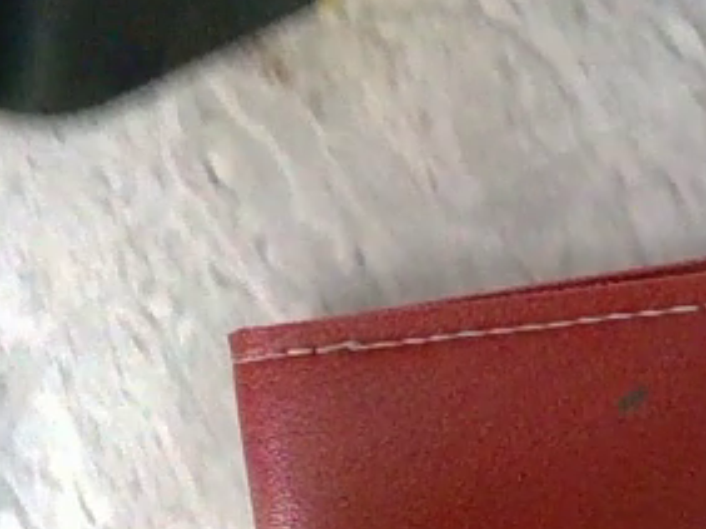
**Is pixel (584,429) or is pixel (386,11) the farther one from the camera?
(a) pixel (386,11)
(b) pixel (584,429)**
a

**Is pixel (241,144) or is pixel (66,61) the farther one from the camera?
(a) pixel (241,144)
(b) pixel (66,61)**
a

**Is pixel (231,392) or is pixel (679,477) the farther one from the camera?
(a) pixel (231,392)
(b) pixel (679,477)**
a

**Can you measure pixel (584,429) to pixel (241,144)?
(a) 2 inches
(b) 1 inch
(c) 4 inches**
a

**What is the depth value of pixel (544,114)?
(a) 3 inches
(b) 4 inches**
b

